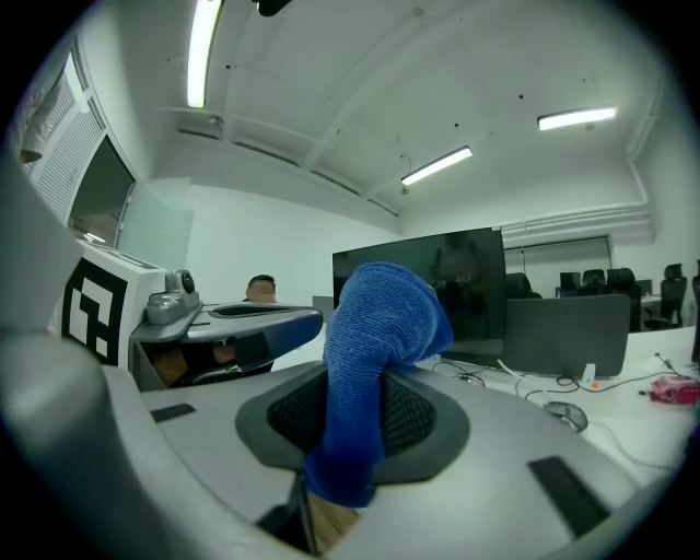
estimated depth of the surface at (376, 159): 263.0 cm.
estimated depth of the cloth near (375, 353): 8.6 cm.
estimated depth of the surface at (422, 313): 10.0 cm.
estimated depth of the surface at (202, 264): 165.0 cm.
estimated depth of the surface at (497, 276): 35.5 cm.
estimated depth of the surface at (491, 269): 36.5 cm.
